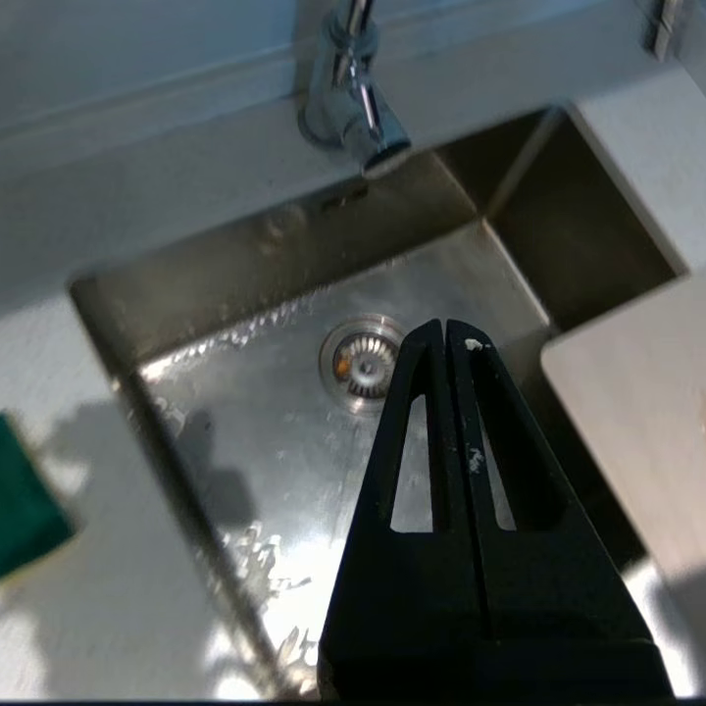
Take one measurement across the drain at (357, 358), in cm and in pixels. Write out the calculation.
Real span ~ 11.0 cm
Edges: (344, 406), (369, 316)
Span in the image = sqrt((369 - 344)**2 + (406 - 316)**2) = 93 px
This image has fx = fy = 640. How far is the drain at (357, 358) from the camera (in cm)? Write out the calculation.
Distance = focal length * real span / span in the image = 640 * 11.0 / 93 = 75.7 cm
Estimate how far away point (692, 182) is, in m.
0.626
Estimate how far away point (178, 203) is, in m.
0.498
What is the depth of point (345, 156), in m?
0.549
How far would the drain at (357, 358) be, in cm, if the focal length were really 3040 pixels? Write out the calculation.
Distance = focal length * real span / span in the image = 3040 * 11.0 / 93 = 359.6 cm
